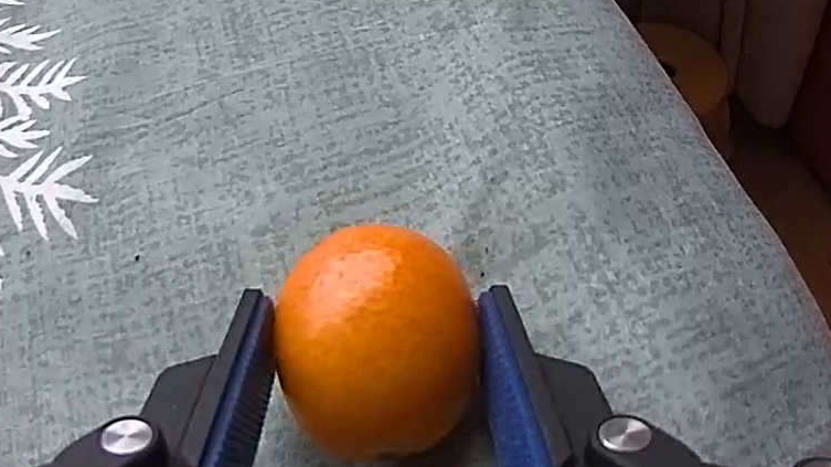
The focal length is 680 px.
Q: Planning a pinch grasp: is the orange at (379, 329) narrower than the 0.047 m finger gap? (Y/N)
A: Y
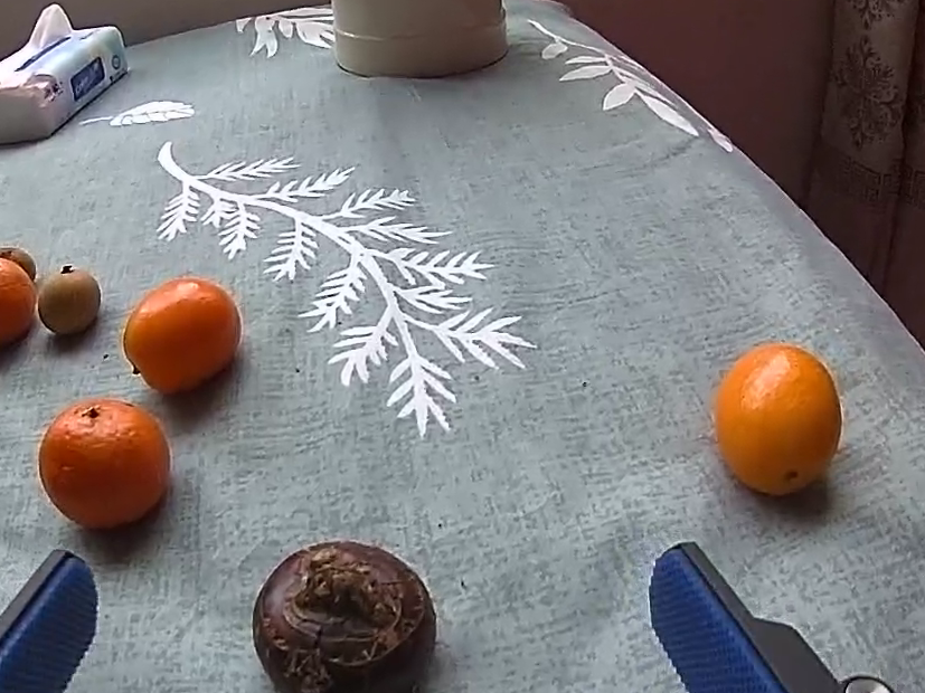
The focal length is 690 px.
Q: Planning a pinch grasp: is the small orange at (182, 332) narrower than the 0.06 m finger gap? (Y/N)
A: Y
